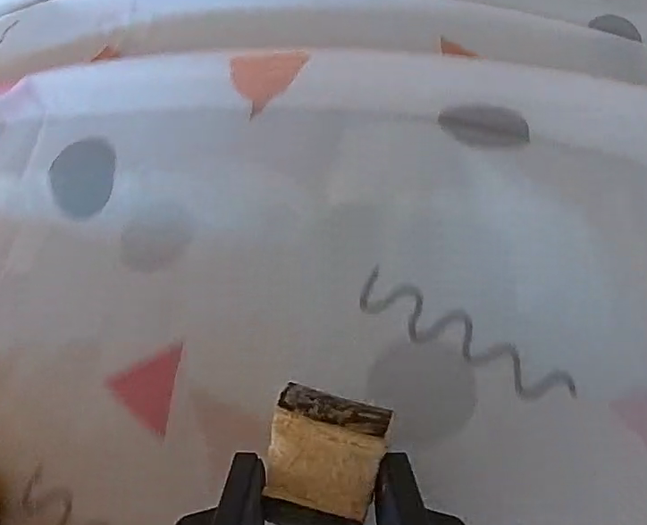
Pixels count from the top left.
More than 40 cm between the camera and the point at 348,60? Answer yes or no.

no

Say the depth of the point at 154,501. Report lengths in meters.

0.135 m from the camera.

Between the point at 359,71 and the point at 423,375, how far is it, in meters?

It's about 0.094 m.

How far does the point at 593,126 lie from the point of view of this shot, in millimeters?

It's about 157 mm away.

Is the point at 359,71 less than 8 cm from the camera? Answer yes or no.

no

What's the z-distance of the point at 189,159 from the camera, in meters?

The depth is 0.181 m.

